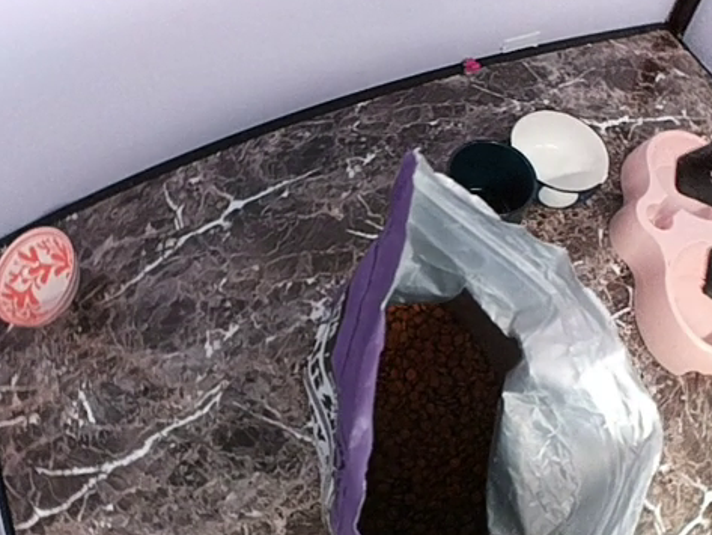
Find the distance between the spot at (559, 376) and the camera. Maybe 19.3 cm.
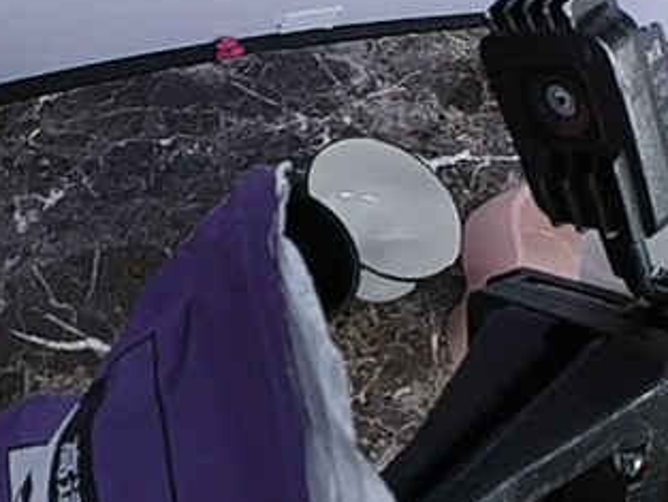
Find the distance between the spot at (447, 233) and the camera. Maybe 49.2 cm.
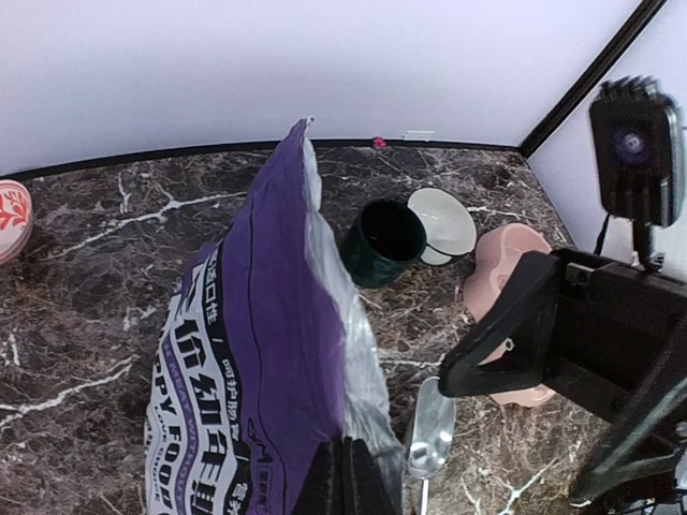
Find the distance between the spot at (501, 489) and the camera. Maybe 38.7 cm.
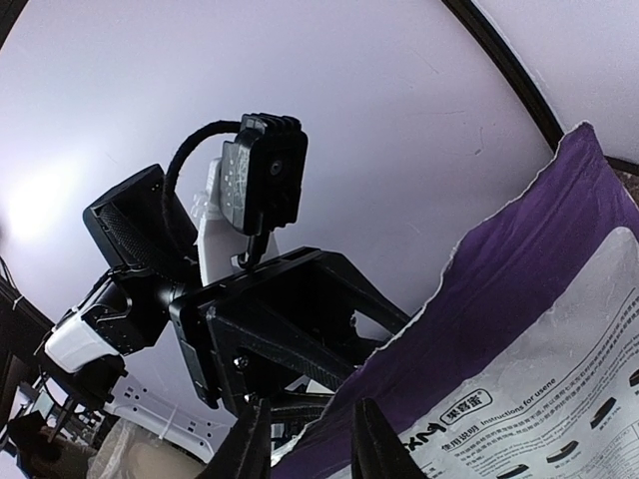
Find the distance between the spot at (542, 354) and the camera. Maybe 10.6 cm.
